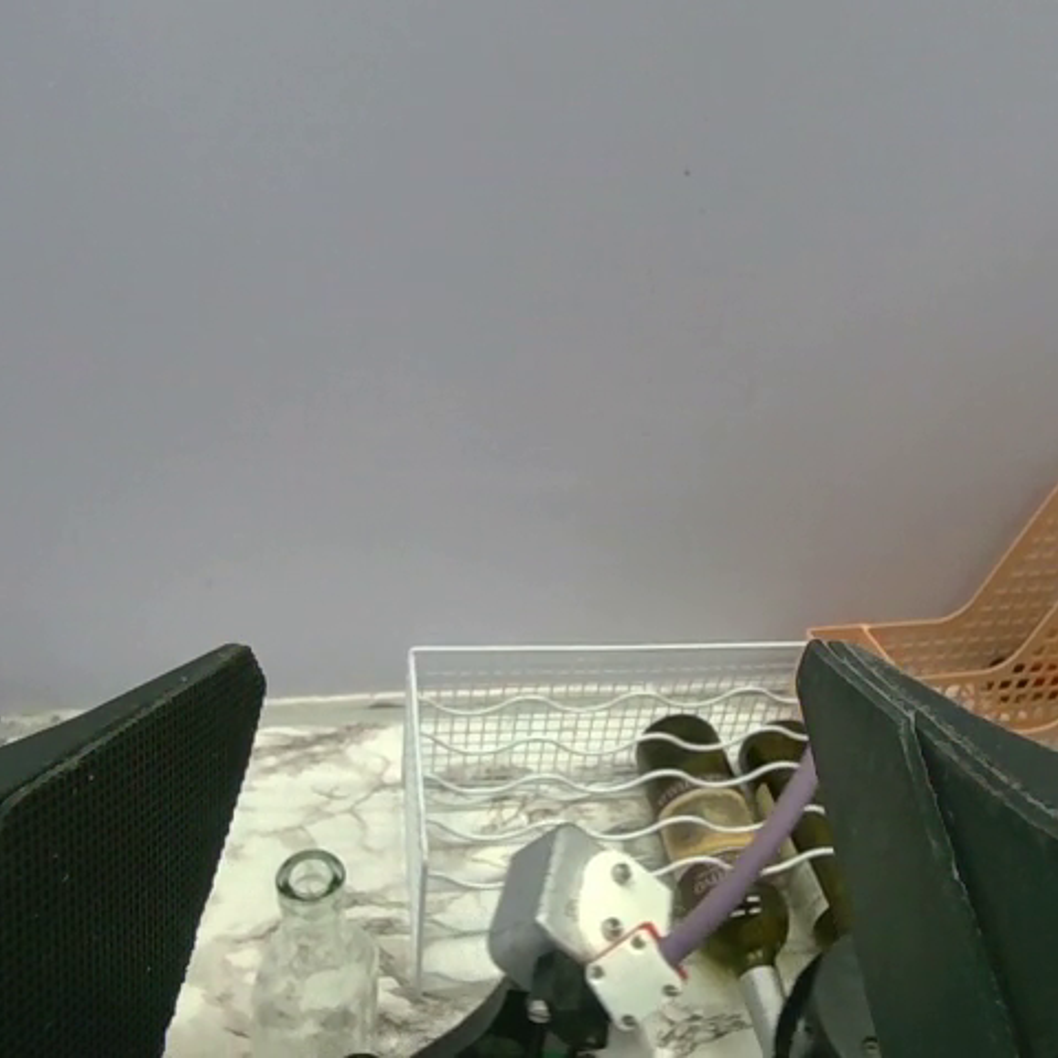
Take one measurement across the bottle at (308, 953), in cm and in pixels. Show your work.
True size ≈ 5.5 cm
Endpoints: (260, 951), (377, 957)
Size in pixels = √((377 - 260)² + (957 - 951)²) = 117 px
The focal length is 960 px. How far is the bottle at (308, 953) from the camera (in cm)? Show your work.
Depth = focal length · true size / size in pixels = 960 · 5.5 / 117 = 45.1 cm
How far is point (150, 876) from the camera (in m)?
0.110
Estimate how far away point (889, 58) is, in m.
0.677
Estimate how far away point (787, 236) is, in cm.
73.6
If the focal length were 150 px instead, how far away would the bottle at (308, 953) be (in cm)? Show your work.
Depth = focal length · true size / size in pixels = 150 · 5.5 / 117 = 7.1 cm
